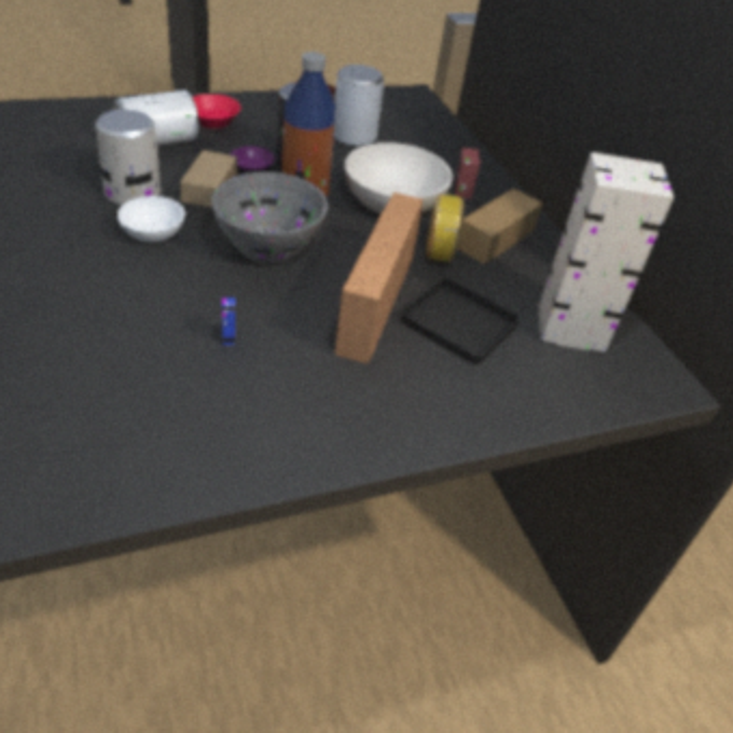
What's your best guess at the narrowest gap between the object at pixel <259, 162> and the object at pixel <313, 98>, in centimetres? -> 4.9 cm
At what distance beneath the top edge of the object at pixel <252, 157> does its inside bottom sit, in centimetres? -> 1.2 cm
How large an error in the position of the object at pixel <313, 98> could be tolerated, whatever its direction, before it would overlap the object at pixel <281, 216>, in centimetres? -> 2.6 cm
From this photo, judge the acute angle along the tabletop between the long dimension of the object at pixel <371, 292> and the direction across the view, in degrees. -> 74 degrees
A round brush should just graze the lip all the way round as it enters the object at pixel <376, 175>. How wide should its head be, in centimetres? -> 14.5 cm
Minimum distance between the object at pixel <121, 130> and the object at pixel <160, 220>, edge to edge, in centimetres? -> 2.2 cm
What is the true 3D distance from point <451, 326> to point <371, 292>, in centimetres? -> 15.6 cm
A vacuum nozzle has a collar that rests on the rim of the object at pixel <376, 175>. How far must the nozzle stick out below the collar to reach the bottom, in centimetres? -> 5.1 cm
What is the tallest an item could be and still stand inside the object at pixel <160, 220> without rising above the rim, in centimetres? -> 2.7 cm
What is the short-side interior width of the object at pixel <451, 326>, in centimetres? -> 9.7 cm
